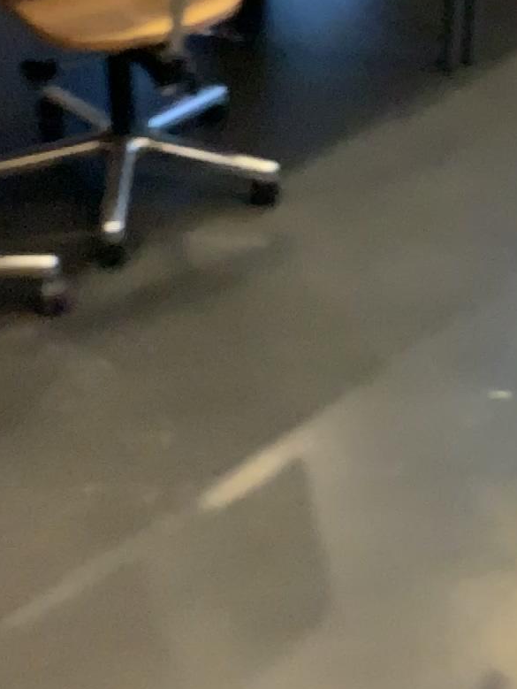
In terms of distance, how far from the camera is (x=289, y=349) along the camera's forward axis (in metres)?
2.35

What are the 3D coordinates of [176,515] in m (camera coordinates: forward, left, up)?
(2.05, 0.11, -0.24)

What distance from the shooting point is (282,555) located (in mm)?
1984

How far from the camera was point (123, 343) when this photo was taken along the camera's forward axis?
237 centimetres

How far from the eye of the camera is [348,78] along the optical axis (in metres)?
3.12

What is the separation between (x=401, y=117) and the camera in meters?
2.98

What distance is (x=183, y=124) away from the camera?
2896mm

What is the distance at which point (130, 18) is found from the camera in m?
2.49

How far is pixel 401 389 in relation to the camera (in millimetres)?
2257

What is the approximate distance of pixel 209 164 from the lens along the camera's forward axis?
2.81m

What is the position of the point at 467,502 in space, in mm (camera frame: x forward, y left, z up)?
(2054, -299, -224)
